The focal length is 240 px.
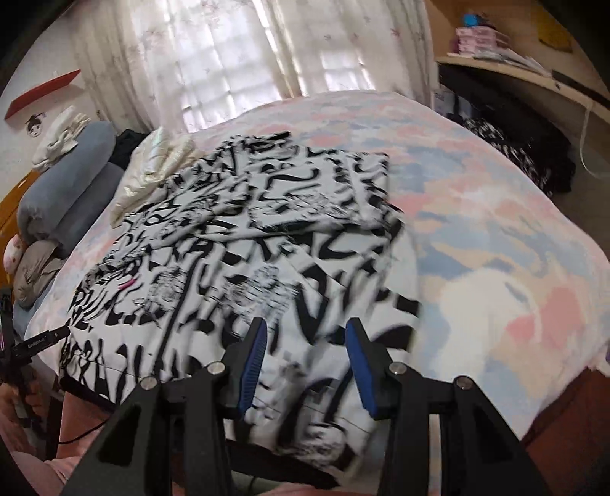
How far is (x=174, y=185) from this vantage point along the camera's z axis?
52.6cm

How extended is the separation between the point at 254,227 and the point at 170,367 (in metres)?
0.222

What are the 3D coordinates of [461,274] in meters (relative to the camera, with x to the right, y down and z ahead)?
(0.154, 0.011, 0.195)

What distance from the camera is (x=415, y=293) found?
17.3cm

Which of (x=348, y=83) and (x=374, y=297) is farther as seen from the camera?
(x=348, y=83)

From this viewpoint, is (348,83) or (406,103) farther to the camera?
(348,83)

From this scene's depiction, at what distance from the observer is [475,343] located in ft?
0.466

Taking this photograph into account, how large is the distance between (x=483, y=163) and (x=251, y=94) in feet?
4.610

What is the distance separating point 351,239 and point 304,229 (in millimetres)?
67

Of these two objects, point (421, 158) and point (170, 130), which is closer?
point (421, 158)

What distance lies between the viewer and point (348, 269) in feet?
0.795

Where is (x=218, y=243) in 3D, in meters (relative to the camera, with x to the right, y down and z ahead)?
(-0.138, -0.031, 0.350)

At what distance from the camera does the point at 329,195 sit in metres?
0.365

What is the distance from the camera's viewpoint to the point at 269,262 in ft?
0.971

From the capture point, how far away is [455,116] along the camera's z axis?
0.860 metres

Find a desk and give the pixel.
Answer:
(534, 80)

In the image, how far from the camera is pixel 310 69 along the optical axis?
1.061 metres

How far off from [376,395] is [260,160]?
560 millimetres
